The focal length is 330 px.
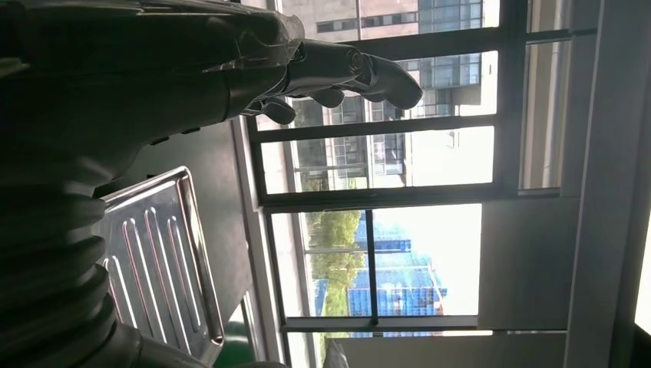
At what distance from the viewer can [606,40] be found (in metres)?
2.094

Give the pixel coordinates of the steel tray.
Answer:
(153,254)
